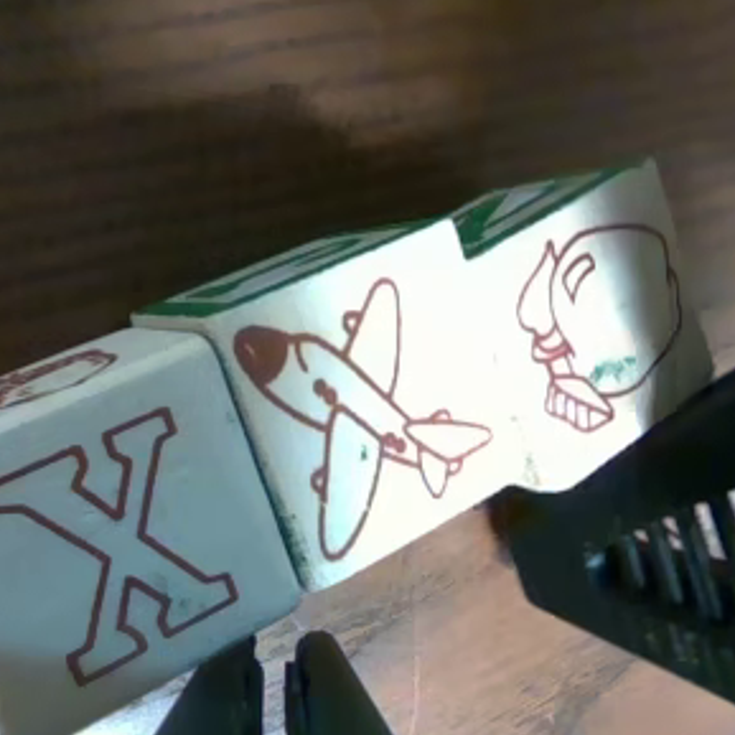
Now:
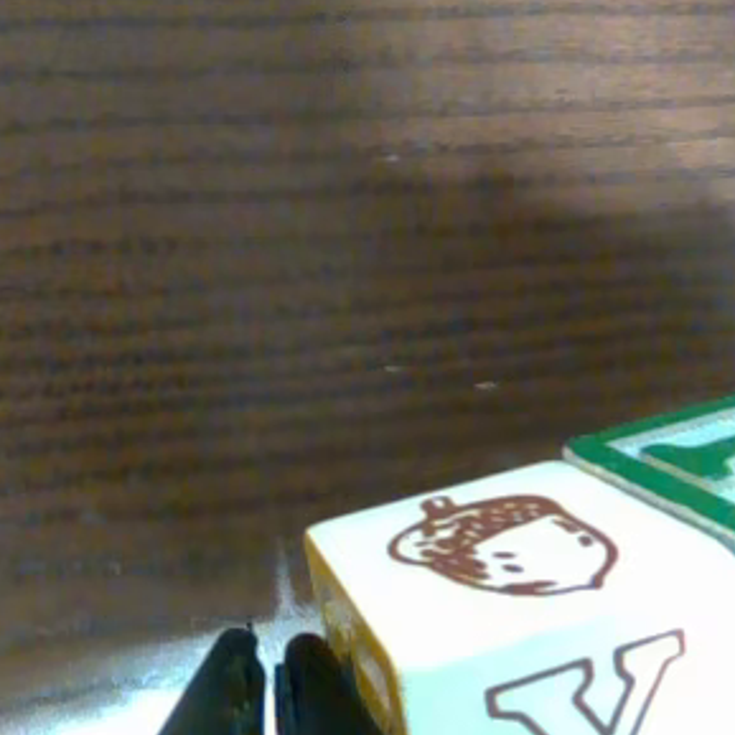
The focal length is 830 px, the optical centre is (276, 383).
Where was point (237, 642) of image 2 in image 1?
on the gripper
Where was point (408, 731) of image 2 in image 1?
moved
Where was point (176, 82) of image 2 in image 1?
out of view
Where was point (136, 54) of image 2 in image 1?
out of view
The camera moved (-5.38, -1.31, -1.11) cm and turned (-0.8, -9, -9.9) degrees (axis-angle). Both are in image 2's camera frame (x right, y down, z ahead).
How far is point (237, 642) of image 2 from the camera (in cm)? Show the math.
Same point in image 1: it moves with the camera, so can't triangulate
Estimated depth ≈ 8.9 cm
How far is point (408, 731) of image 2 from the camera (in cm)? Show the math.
Same point in image 1: it moved, so can't triangulate
Estimated depth ≈ 6.9 cm
